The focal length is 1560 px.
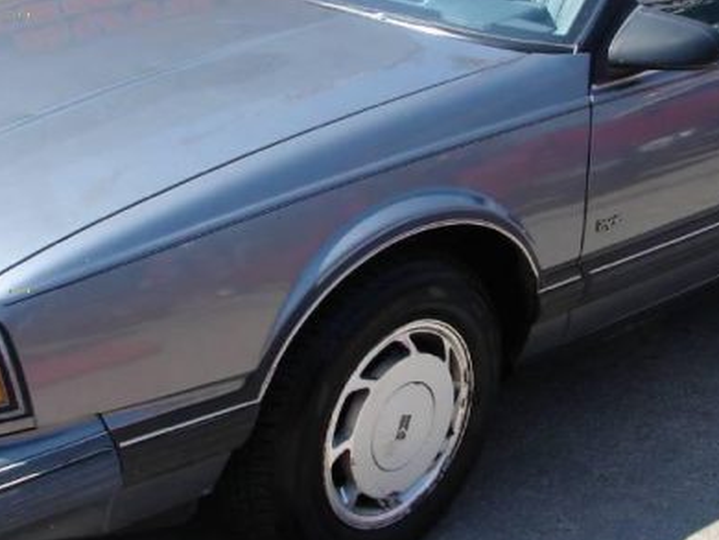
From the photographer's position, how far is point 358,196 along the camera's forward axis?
10.6 ft

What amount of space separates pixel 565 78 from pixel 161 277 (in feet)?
4.19

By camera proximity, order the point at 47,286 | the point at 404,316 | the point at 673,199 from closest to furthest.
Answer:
1. the point at 47,286
2. the point at 404,316
3. the point at 673,199

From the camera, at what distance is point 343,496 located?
136 inches

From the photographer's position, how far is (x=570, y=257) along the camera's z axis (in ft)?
12.5

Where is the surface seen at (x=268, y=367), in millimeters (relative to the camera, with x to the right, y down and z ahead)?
(-181, 193, 3110)

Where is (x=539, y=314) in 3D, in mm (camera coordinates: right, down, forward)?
(438, 107, 3809)

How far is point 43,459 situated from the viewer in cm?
280

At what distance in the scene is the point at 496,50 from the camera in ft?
12.2

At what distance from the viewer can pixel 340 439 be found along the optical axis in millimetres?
3387

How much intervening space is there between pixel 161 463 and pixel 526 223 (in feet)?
3.63

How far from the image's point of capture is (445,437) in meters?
3.64

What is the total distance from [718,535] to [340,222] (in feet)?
4.50

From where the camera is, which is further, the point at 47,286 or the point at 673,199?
the point at 673,199

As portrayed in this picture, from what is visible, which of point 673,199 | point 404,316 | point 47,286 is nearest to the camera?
point 47,286

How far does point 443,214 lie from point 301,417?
1.79ft

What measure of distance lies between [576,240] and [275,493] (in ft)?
3.42

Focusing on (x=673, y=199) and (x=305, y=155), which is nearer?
(x=305, y=155)

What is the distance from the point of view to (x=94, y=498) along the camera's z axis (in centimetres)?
289

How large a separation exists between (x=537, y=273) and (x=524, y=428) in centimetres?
76

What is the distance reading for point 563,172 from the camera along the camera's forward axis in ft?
12.2

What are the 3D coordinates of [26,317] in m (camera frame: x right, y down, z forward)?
(-0.58, 0.08, 2.74)
